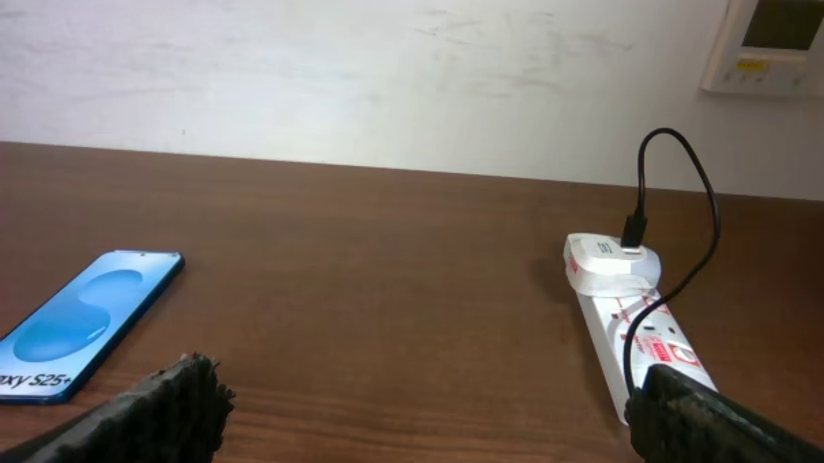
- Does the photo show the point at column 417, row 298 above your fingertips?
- Yes
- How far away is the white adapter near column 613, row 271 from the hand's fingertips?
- 289 mm
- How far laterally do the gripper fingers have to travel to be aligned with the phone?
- Left by 256 mm
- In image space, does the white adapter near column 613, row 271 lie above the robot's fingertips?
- Yes
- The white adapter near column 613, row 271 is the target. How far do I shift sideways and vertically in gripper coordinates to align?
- Right by 141 mm, down by 109 mm
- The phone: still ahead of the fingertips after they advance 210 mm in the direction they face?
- No
